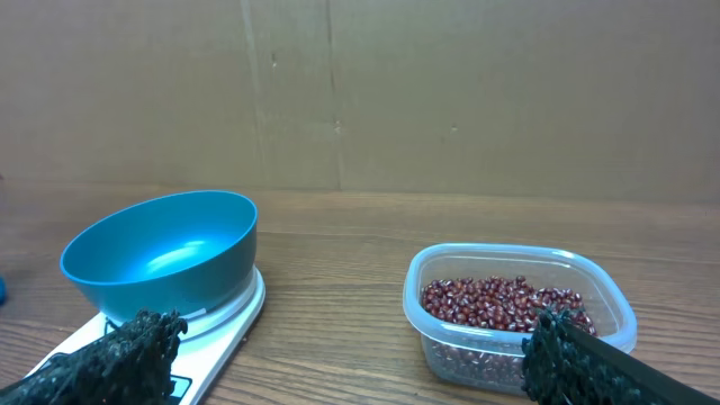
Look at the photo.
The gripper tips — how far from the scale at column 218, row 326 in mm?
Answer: 274
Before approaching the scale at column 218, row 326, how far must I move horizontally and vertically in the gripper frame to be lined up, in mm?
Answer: left: 125, down: 167
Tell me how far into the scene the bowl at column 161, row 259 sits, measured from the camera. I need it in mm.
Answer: 396
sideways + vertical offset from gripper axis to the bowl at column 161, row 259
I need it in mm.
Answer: left: 215, down: 152
